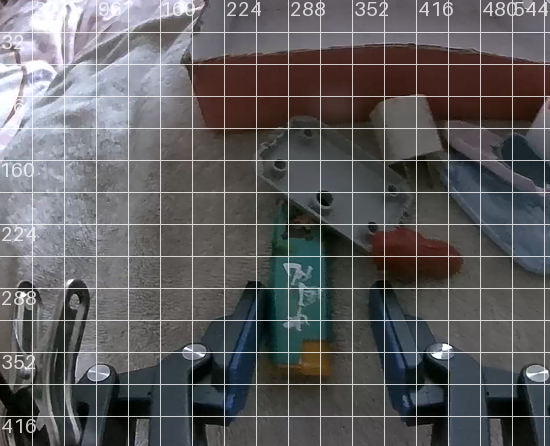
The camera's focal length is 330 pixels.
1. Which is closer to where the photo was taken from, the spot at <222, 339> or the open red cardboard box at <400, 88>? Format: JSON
{"value": "spot at <222, 339>"}
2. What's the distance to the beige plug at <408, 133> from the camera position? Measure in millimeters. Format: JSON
{"value_mm": 133}
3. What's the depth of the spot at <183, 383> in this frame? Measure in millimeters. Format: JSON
{"value_mm": 70}
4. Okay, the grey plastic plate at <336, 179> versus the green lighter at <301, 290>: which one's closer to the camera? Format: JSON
{"value": "green lighter"}
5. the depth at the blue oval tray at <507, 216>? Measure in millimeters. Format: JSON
{"value_mm": 119}
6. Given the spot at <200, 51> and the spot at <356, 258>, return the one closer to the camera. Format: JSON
{"value": "spot at <356, 258>"}
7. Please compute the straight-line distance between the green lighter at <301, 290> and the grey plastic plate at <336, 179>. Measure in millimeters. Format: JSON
{"value_mm": 51}
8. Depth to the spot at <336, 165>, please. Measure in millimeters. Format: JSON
{"value_mm": 141}
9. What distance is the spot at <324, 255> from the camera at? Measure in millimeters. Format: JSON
{"value_mm": 125}
